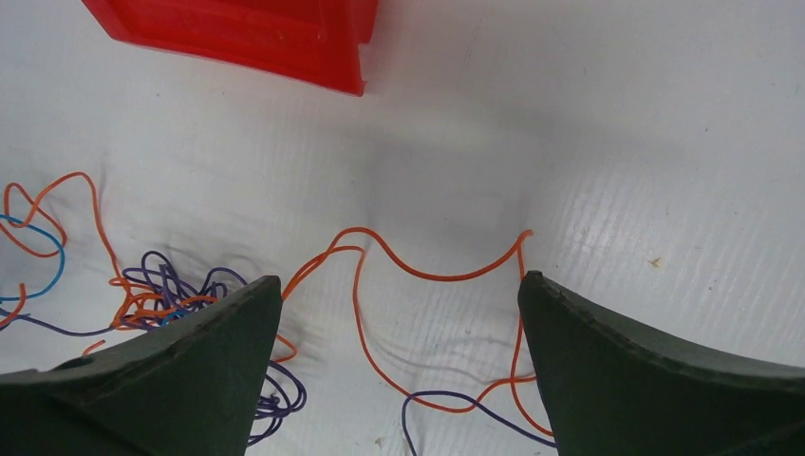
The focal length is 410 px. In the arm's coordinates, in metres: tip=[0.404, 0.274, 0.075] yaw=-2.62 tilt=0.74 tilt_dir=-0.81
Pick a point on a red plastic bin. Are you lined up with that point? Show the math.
Red plastic bin: at (294, 38)
Where the gripper would land if it went straight down: (425, 248)
Gap right in the picture ~ -0.042 m
Gap up in the picture ~ 0.089 m
Picture right, in the arm's axes = (cos(yaw), sin(yaw)) = (cos(-2.62), sin(-2.62)) = (-0.867, -0.498)
Picture up, in the arm's axes = (-sin(yaw), cos(yaw)) = (0.498, -0.867)
Move = gap right * picture right + gap up * picture up = -0.042 * (-0.867, -0.498) + 0.089 * (0.498, -0.867) = (0.081, -0.056) m
Target = tip + move = (0.404, 0.274) + (0.081, -0.056) = (0.485, 0.218) m
Distance to move = sqrt(0.081**2 + (-0.056)**2) = 0.098 m
Lined up (within 0.02 m)? 0.098 >= 0.02, so no
